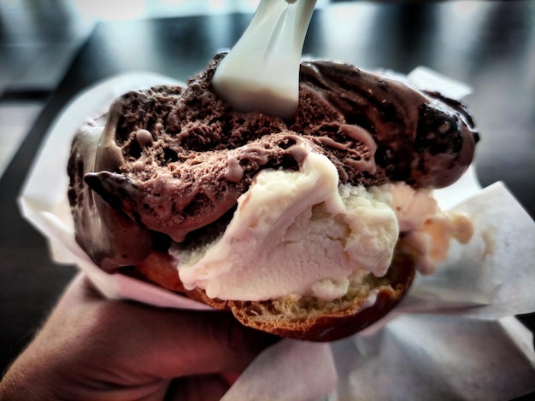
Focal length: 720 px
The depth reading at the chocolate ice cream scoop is 20 cm.
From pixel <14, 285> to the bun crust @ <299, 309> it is 14 cm.
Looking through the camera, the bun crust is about 20 cm away.
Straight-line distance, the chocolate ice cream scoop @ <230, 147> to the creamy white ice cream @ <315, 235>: 3 cm.
